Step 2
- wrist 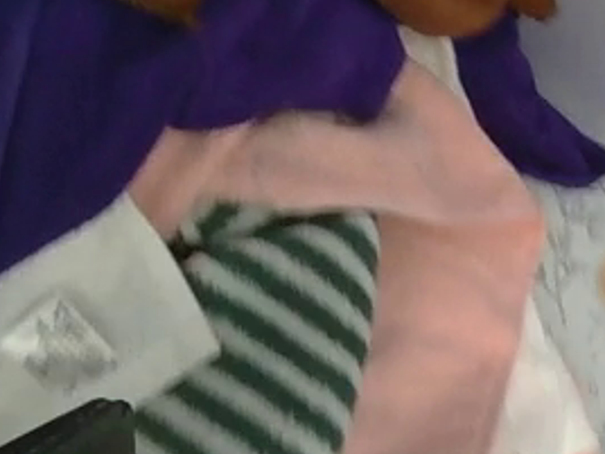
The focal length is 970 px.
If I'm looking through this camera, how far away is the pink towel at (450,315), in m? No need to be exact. The camera is 0.41 m from the pink towel at (450,315).
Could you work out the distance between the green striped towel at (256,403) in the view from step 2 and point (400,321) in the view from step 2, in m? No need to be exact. Best guess: 0.09 m.
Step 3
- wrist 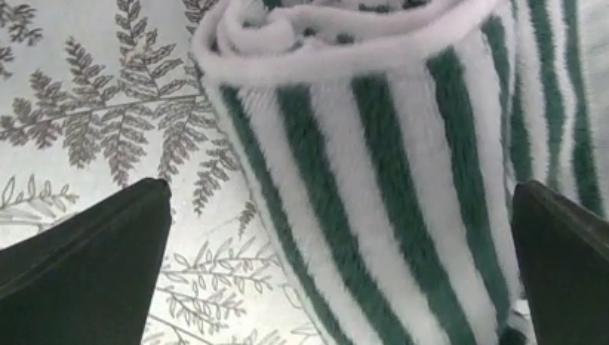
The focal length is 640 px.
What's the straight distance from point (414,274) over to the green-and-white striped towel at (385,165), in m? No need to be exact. 0.04 m
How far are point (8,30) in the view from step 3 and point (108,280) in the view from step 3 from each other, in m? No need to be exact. Close to 0.08 m.
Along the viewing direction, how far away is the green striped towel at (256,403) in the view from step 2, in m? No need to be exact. That's 0.33 m.
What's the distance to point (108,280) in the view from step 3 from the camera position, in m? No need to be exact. Its depth is about 0.12 m.
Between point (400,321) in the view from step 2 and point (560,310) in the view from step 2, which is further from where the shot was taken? Point (560,310) in the view from step 2 lies farther out.
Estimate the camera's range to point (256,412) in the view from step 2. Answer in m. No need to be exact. 0.33 m from the camera.
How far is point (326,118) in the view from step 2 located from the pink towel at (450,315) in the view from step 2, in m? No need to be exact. That's roughly 0.10 m.
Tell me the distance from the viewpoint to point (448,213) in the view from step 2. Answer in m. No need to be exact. 0.40 m, roughly.
